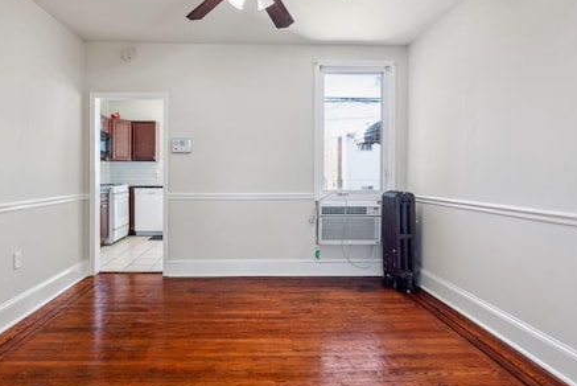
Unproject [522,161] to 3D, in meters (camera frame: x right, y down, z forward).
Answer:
(1.43, -0.20, 2.31)

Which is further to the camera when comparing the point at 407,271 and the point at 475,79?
the point at 407,271

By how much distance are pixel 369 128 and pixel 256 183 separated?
139cm

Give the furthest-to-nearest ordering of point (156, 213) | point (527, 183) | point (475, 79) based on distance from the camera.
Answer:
point (156, 213) → point (475, 79) → point (527, 183)

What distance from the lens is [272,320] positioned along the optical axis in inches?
102

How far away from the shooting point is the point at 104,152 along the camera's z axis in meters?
5.23

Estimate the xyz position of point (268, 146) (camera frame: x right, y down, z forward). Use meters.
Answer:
(-0.24, -0.51, 3.62)

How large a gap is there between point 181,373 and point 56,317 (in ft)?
4.37

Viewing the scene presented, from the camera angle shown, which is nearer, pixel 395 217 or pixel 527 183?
pixel 527 183

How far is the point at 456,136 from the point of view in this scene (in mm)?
2977

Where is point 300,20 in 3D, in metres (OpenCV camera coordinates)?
(0.09, -1.54, 2.98)

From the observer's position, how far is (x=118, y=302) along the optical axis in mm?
2795

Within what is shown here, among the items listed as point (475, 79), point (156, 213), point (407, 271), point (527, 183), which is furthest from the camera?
point (156, 213)

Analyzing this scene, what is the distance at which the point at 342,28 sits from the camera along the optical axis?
3.21 metres

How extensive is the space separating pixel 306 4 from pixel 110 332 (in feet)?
9.44

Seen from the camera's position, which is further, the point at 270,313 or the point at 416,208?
the point at 416,208

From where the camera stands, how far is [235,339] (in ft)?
7.48

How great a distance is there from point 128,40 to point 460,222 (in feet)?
11.7

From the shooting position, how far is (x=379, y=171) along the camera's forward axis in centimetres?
391

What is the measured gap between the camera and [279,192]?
3674 millimetres

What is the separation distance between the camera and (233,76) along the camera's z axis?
3513 millimetres

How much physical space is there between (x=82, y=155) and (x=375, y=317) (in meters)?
3.19

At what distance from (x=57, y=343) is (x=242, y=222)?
6.41 ft
